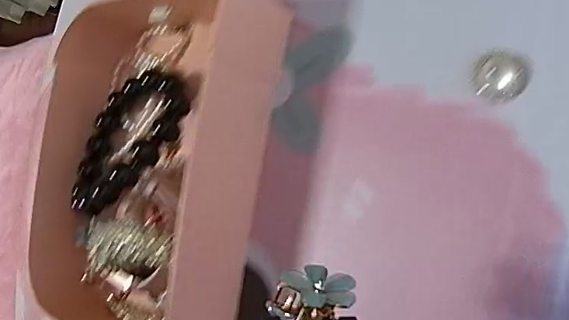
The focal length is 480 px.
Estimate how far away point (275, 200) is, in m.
0.218
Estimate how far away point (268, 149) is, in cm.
22.1
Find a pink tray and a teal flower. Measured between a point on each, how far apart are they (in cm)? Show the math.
Pink tray: at (234, 51), depth ≈ 18.9 cm
Teal flower: at (320, 290), depth ≈ 12.5 cm
Difference in the image plane ≈ 9.3 cm
Depth difference = 18.9 - 12.5 = 6.4 cm
Total distance = √(difference in the image plane² + depth difference²) = √(9.3² + 6.4²) = 11.3 cm
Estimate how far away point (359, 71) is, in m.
0.200
